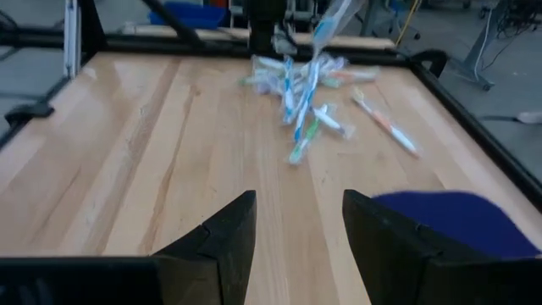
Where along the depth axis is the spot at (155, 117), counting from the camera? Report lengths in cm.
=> about 44.4 cm
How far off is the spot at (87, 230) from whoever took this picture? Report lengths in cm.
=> about 29.2 cm
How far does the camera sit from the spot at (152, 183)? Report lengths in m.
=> about 0.346 m
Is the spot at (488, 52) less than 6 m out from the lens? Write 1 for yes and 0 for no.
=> 1
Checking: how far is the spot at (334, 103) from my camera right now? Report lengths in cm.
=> about 51.8 cm
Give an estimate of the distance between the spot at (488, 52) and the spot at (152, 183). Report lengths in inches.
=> about 127.2 in
